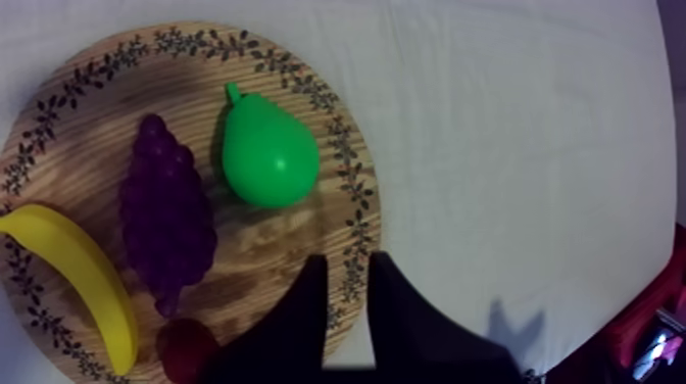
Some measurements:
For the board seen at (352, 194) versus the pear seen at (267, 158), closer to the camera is the pear.
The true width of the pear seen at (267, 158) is 69 millimetres.
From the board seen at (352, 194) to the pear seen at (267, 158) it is 105 millimetres.
